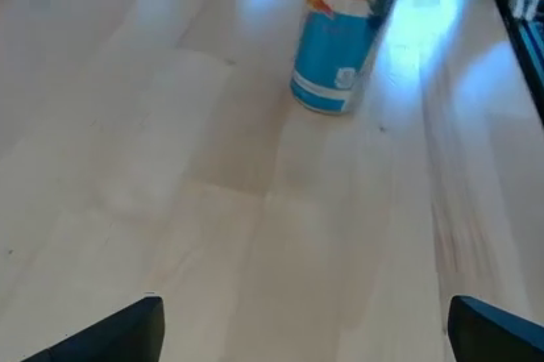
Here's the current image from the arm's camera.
I need to move sideways to line up with the can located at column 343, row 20, and the move is 3.6 centimetres right.
The photo places the can at a depth of 24.2 centimetres.
The TCP, moving up or down in the tool frame to center on the can, needs to go 9.1 centimetres up.
